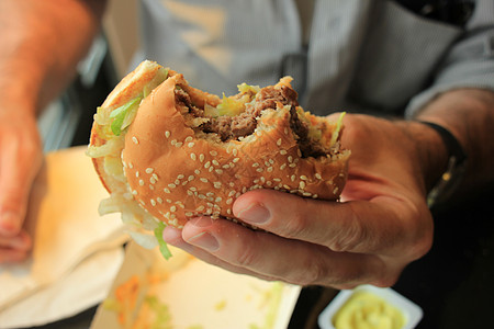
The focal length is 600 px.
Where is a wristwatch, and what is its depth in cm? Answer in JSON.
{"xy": [450, 169], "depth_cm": 34.2}
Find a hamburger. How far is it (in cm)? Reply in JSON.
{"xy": [206, 148], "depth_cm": 24.0}
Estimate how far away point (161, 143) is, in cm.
23.9
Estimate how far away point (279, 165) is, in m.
0.244
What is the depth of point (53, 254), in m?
0.370
